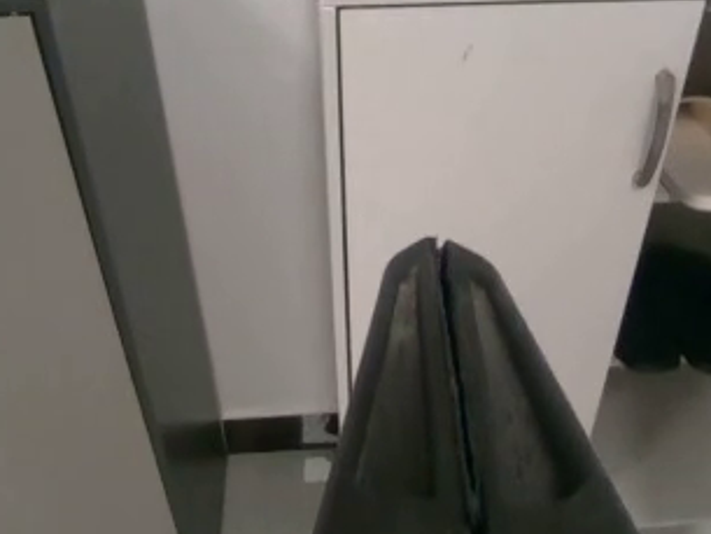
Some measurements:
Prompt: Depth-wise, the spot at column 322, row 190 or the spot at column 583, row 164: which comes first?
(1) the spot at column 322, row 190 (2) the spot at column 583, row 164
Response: 2

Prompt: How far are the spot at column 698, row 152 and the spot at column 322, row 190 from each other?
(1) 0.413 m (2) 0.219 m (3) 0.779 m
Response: 1

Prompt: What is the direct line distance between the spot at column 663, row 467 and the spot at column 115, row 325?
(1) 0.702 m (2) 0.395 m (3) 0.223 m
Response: 1

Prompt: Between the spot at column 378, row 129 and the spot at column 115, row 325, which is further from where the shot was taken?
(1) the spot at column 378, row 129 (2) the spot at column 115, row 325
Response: 2

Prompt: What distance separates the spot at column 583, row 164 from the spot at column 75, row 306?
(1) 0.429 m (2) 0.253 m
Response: 1

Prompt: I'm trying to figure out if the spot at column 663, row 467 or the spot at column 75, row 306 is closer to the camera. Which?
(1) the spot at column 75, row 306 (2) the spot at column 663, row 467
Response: 1

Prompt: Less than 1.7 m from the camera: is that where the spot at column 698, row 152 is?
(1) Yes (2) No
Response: 1

